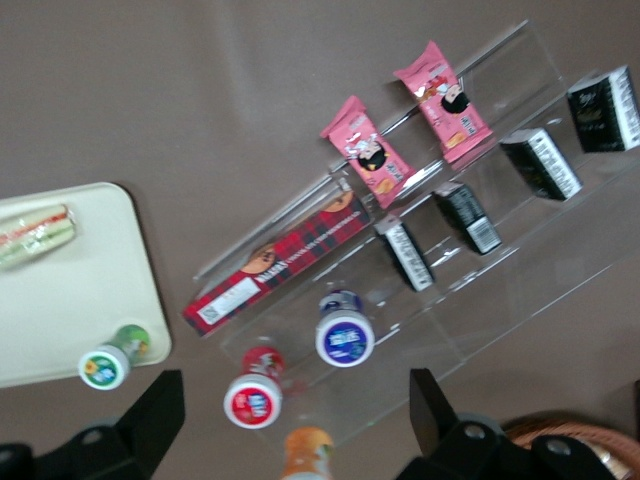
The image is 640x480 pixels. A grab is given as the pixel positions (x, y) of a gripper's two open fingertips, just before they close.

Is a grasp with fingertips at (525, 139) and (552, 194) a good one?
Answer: No

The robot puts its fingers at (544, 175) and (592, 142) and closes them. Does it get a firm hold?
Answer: No

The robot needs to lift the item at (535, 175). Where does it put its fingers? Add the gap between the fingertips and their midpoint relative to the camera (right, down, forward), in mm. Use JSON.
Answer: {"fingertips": [[515, 191], [562, 142]], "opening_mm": 66, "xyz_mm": [221, -76, 394]}

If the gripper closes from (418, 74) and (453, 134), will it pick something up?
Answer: No

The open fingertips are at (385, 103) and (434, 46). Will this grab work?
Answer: No

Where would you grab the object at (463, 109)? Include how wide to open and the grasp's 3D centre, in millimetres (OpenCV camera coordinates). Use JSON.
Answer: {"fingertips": [[409, 129], [464, 81]], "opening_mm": 83, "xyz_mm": [133, -160, 455]}

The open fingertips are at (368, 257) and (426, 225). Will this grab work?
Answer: Yes

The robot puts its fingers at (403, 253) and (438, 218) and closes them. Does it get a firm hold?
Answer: No

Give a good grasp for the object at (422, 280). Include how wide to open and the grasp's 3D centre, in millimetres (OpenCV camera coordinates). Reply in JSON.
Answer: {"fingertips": [[380, 262], [423, 237]], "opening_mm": 53, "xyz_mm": [83, 10, 414]}

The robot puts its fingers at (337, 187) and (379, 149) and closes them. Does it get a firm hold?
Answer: No

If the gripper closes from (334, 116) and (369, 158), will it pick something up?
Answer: No

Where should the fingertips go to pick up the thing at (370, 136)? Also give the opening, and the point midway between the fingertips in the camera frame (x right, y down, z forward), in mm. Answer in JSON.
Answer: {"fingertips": [[330, 160], [384, 125]], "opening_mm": 76, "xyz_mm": [40, -118, 466]}

